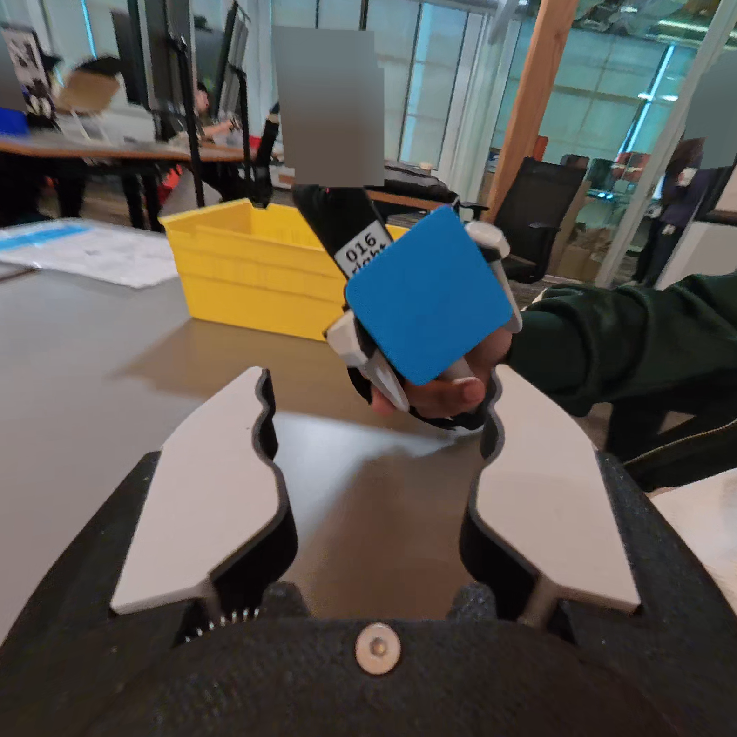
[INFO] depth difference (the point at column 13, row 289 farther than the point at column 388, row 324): 12.0 inches.
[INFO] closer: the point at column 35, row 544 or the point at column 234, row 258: The point at column 35, row 544.
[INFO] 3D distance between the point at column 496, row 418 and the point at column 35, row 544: 9.2 inches.
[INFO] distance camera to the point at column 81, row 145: 81.8 inches.
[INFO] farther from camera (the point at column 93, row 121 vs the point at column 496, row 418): The point at column 93, row 121.
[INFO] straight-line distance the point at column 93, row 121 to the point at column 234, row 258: 108.7 inches.
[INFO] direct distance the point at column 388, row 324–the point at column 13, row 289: 20.1 inches.
